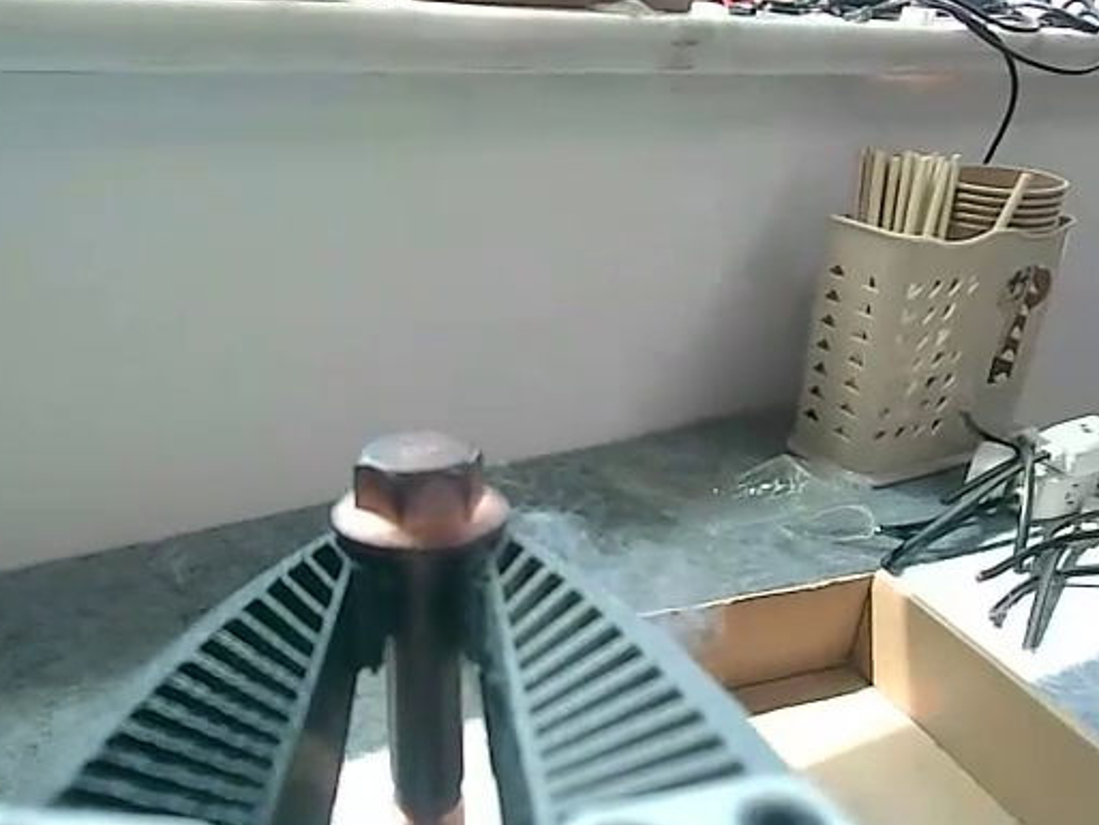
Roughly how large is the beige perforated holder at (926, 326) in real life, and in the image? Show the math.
Actual span ≈ 15.8 cm
Edge pixels: (898, 481), (948, 240)
Apparent span = √((948 - 898)² + (481 - 240)²) = 246 px
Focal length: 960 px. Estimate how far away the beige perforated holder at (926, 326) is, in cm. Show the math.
Distance from the camera = focal length × actual span / apparent span = 960 × 15.8 / 246 = 61.7 cm
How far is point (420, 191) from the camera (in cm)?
51.0
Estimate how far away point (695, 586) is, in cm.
49.2
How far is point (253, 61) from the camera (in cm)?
41.9
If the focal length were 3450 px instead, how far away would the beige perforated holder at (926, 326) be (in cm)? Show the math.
Distance from the camera = focal length × actual span / apparent span = 3450 × 15.8 / 246 = 221.6 cm
